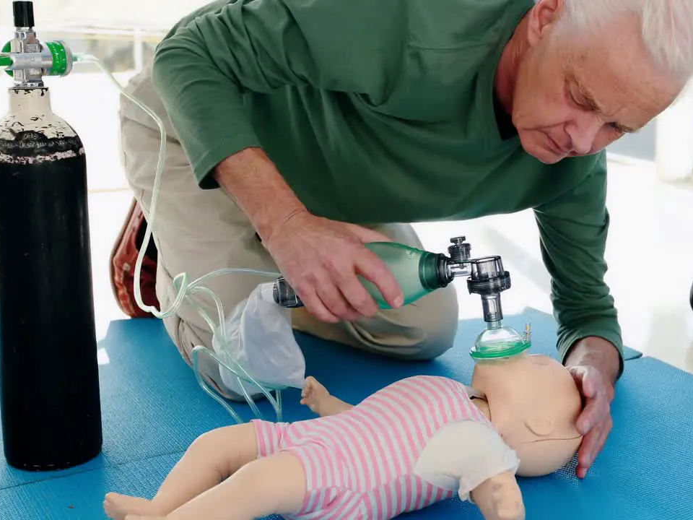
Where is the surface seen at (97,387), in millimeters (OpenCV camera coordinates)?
(-397, 203, 1523)

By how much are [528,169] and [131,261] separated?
102 cm

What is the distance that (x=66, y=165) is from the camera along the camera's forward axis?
4.60 ft

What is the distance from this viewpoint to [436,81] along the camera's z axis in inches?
60.9

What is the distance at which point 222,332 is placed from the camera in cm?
159

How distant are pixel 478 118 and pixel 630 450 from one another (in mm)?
623

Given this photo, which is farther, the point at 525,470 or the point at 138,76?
the point at 138,76

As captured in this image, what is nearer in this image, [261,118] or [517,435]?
[517,435]

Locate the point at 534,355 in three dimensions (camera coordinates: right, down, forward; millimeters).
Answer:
(288, 146, 1442)

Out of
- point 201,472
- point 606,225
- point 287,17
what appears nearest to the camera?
point 201,472

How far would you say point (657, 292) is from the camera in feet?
8.86

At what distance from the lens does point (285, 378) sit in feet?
5.16

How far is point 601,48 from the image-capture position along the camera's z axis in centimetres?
132

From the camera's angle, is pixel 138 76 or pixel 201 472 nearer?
pixel 201 472

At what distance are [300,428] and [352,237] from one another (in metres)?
0.29

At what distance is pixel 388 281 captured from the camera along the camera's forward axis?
1.25 m

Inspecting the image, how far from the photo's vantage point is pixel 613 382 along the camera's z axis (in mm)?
1764

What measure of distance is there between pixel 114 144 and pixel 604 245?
314 centimetres

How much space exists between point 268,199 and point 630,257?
78.8 inches

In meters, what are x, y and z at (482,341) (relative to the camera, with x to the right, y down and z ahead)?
(0.21, 0.12, 1.43)

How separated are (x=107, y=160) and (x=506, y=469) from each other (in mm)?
3548

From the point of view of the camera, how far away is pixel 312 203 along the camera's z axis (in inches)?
72.7

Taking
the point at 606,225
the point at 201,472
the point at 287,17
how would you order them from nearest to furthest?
the point at 201,472 < the point at 287,17 < the point at 606,225
